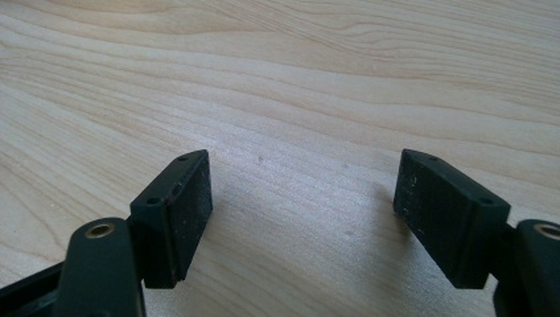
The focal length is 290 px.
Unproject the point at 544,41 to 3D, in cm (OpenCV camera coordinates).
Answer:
(13.4, -5.9, 14.5)

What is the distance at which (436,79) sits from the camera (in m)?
0.133

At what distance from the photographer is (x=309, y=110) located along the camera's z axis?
0.125 metres

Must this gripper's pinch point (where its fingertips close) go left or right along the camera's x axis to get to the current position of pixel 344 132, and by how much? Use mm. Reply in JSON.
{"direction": "right", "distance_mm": 18}

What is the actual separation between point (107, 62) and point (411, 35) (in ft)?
0.508

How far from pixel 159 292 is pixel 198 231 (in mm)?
26

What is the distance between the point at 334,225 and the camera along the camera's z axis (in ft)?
0.332

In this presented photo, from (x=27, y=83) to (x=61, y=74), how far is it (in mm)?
15

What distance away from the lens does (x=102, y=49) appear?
14.6 centimetres

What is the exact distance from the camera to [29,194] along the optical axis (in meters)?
0.108

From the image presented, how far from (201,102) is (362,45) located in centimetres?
8.5

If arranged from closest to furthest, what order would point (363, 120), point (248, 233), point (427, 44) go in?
1. point (248, 233)
2. point (363, 120)
3. point (427, 44)

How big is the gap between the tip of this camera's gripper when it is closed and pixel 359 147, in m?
0.026

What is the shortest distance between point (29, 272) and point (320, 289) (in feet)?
0.313

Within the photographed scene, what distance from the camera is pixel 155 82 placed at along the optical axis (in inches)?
5.30

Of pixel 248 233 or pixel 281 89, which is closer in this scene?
pixel 248 233

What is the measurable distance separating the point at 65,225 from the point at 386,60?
0.152m

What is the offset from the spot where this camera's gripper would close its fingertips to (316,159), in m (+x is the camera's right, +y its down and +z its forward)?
(0.006, -0.006, 0.002)

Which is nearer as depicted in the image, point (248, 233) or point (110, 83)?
point (248, 233)

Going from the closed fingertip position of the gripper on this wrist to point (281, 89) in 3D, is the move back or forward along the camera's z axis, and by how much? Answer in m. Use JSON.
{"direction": "forward", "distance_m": 0.019}

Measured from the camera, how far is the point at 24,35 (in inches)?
6.00

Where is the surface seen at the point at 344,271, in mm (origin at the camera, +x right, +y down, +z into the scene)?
(21, 37, 94)

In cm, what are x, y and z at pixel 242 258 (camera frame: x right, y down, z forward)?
(-1.2, 3.4, 9.6)

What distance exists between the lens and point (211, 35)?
0.493 feet

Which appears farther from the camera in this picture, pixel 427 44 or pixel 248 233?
pixel 427 44

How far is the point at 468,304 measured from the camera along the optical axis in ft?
0.289

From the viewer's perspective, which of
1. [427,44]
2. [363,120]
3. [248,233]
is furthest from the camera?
[427,44]
